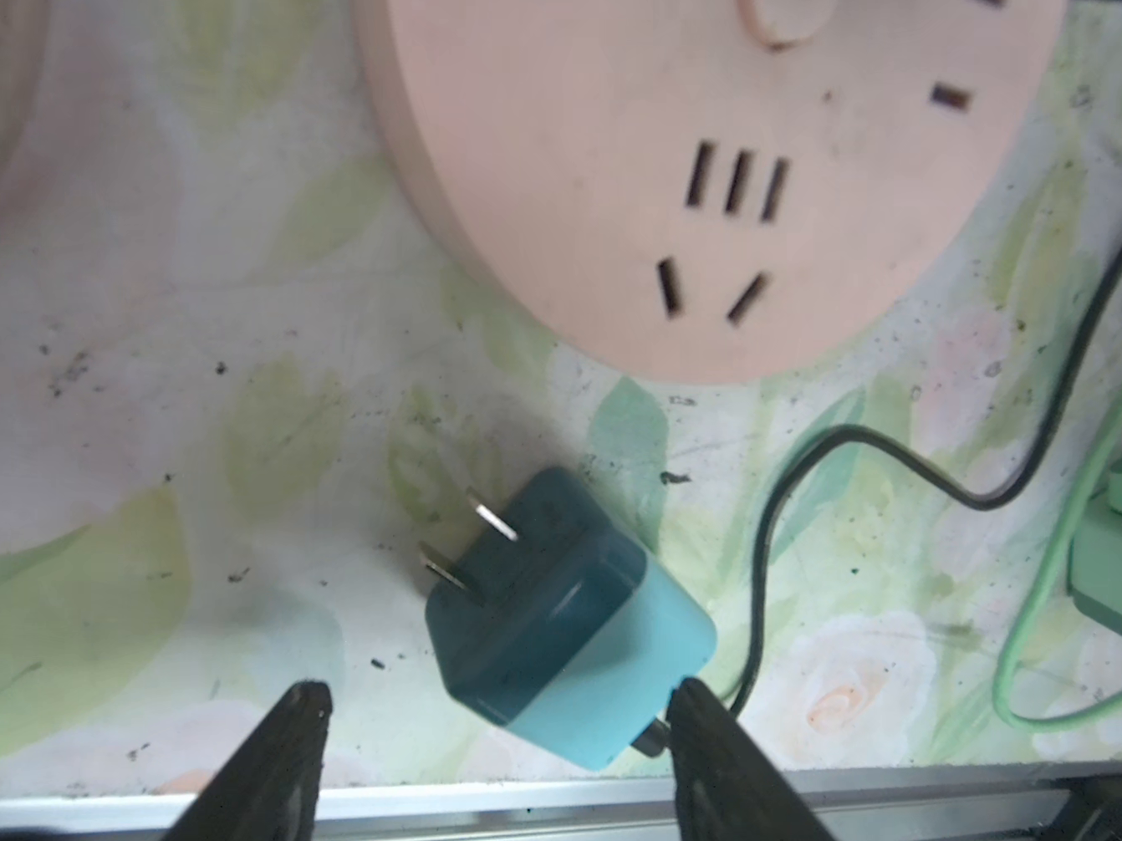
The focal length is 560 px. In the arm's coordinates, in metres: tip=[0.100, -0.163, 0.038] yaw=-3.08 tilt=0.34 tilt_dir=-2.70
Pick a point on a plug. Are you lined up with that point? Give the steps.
Plug: at (572, 634)
Where the gripper would land: (488, 702)
Error right in the image ~ 0.016 m
Error up in the image ~ 0.009 m
Image right, in the arm's axes = (cos(yaw), sin(yaw)) = (cos(-3.08), sin(-3.08)) = (-0.998, -0.062)
Image up, in the arm's axes = (-sin(yaw), cos(yaw)) = (0.062, -0.998)
Move = error right * image right + error up * image up = 0.016 * (-0.998, -0.062) + 0.009 * (0.062, -0.998) = (-0.015, -0.010) m
Target = tip + move = (0.100, -0.163) + (-0.015, -0.010) = (0.085, -0.173) m
Distance to move = sqrt((-0.015)**2 + (-0.010)**2) = 0.018 m
Lined up (within 0.02 m)? 0.018 < 0.02, so yes
